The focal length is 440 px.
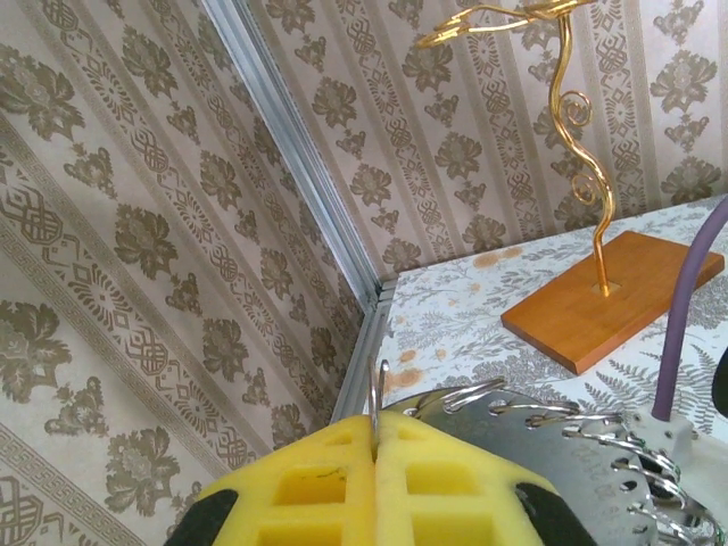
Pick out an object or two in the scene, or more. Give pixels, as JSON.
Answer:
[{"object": "thin keyring", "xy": [375, 387]}]

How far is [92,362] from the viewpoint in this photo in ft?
1.08

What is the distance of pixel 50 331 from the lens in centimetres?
30.9

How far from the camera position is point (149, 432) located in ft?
1.18

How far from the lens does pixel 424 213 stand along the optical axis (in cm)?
71.0

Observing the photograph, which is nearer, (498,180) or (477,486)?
(477,486)

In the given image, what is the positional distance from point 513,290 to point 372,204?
26.2 cm

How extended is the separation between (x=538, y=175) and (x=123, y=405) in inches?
22.87

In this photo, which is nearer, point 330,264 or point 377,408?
point 377,408

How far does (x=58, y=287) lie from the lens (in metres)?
0.32

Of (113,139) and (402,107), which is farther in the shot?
(402,107)

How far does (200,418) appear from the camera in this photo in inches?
16.19

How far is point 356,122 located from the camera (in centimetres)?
64.9

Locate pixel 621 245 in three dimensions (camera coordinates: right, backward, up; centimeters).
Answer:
(31.8, -55.2, 3.6)

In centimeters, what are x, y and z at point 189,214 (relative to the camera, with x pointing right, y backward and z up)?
(-18.5, -45.7, 6.1)

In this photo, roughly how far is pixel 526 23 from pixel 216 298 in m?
0.39

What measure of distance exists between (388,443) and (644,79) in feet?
2.09

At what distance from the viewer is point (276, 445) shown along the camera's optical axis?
501 mm
